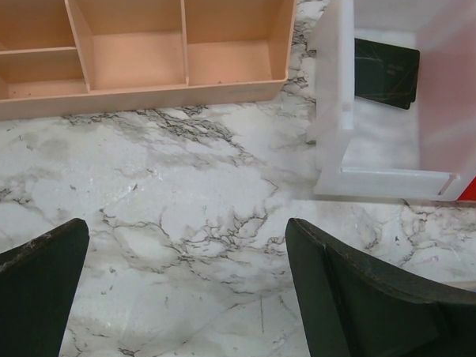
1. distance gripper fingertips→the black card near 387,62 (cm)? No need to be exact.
The black card near 387,62 is 28 cm away.
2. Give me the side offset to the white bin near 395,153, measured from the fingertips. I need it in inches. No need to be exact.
Around 7 in to the right.
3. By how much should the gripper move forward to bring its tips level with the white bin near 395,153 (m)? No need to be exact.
0.14 m from the fingertips.
